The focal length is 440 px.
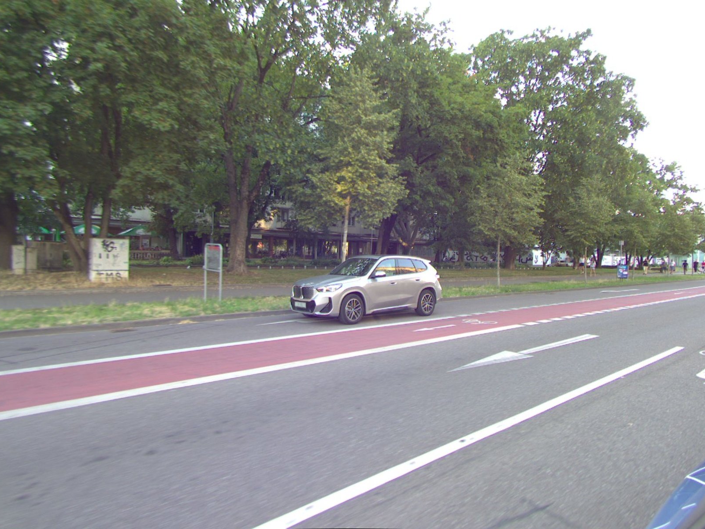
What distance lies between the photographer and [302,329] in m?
9.10

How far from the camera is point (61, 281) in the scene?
14.5 meters

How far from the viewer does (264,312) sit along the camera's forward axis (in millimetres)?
11594

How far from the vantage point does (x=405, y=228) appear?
56.2 m

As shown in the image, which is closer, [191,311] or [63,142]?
[191,311]

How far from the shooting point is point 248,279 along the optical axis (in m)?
18.6

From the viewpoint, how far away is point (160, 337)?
26.6ft

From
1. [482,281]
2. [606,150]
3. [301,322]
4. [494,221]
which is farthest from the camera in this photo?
[606,150]

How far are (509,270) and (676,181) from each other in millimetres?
38448

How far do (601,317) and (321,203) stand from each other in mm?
9201

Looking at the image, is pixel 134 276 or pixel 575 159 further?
pixel 575 159

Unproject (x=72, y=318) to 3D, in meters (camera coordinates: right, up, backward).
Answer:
(-5.98, -1.11, -9.32)

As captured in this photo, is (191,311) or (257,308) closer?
(191,311)

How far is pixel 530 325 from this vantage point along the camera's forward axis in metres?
10.1

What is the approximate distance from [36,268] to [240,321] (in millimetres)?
11230

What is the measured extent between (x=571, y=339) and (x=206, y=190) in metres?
16.9

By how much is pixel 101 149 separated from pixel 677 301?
2188 centimetres

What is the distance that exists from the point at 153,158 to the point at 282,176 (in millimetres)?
4615

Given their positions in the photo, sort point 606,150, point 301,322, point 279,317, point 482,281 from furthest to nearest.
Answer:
point 606,150, point 482,281, point 279,317, point 301,322

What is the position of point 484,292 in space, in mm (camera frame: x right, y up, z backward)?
(5572, -1130, -18570)

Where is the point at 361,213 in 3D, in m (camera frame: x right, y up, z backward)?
(0.31, 1.64, -14.56)

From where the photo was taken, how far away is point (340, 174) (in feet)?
55.3

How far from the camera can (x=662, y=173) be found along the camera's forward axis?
55.3 metres
